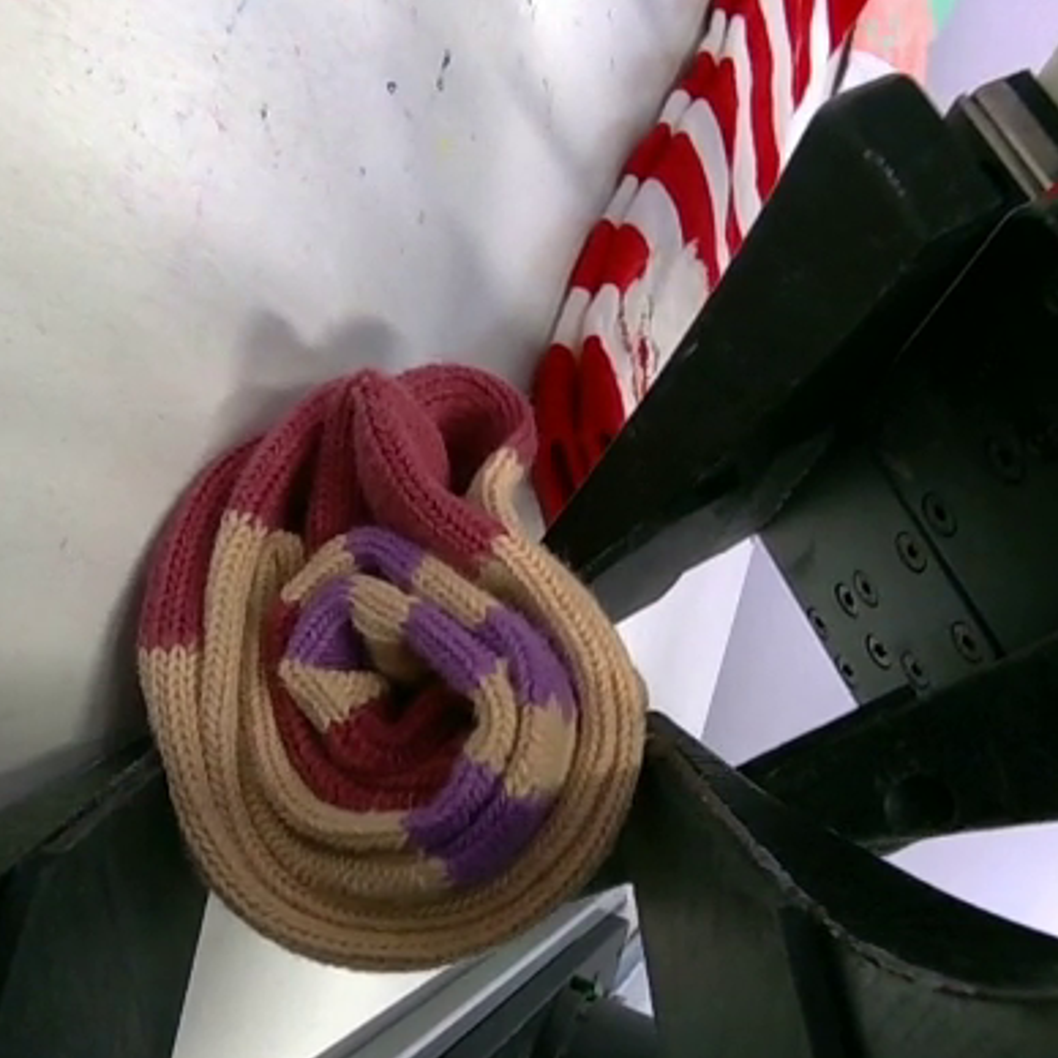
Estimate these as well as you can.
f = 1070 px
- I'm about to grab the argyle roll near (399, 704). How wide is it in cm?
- 5.3cm
